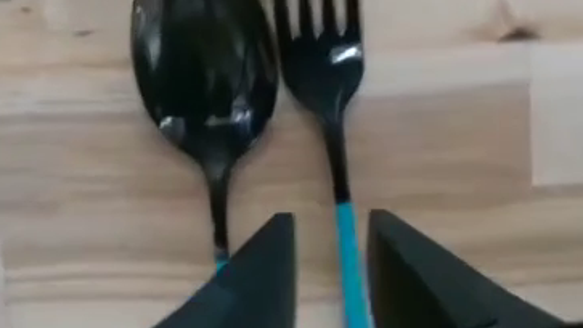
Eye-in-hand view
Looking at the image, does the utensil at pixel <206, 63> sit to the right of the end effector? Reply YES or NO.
NO

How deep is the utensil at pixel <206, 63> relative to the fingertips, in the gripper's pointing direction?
The utensil at pixel <206, 63>: 1.8 in.

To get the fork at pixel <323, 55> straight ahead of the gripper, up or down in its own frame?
The gripper should go up.

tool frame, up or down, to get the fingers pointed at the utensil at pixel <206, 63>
Shift up.

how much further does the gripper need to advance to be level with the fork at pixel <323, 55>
2.3 in from the fingertips.

